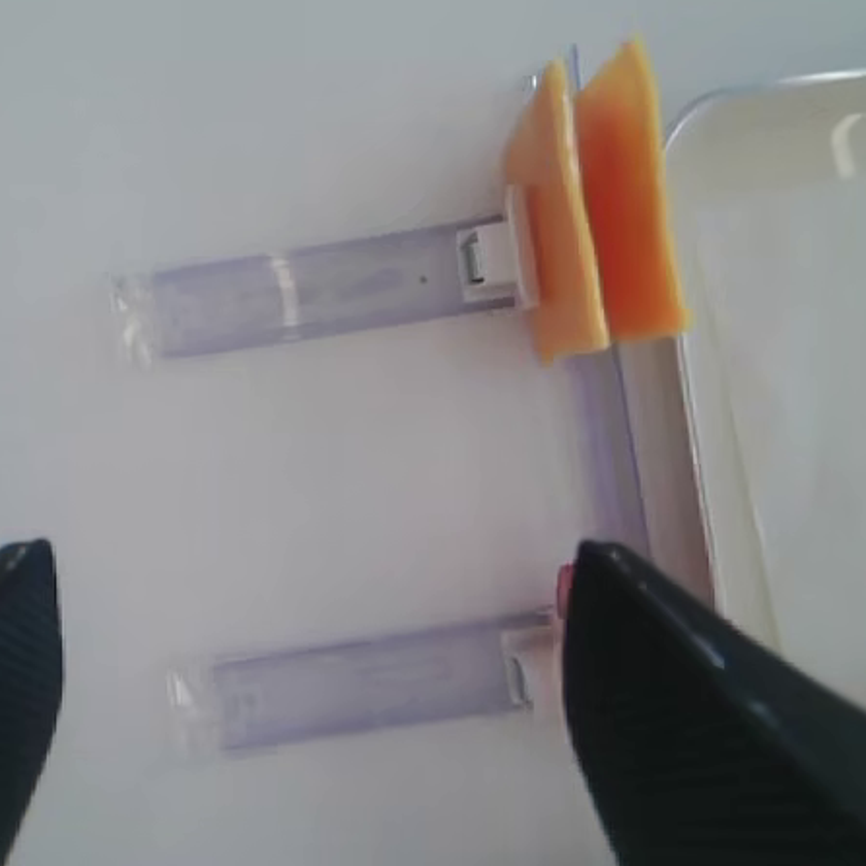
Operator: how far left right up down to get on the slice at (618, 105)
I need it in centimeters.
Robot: Right 9.1 cm / up 3.7 cm
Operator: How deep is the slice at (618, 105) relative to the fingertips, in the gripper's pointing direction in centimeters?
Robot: Around 18.2 cm
